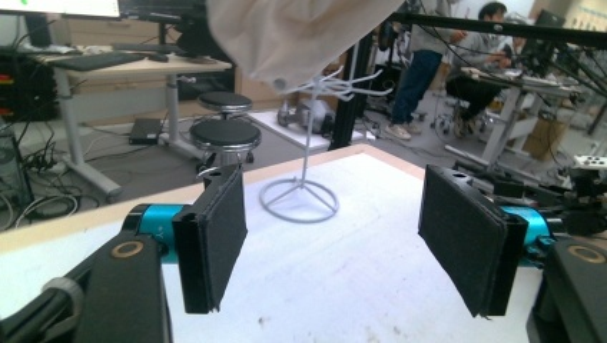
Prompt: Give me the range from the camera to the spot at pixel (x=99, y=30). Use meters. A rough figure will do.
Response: 2.11 m

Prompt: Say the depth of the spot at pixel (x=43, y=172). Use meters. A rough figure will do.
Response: 1.65 m

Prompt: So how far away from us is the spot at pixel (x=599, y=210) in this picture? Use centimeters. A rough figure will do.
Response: 37 cm

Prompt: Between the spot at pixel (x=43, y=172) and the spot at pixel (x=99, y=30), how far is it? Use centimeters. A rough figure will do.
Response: 108 cm

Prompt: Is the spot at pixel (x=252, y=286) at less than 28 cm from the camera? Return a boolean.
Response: false

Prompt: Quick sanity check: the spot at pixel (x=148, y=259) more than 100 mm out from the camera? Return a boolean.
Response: false

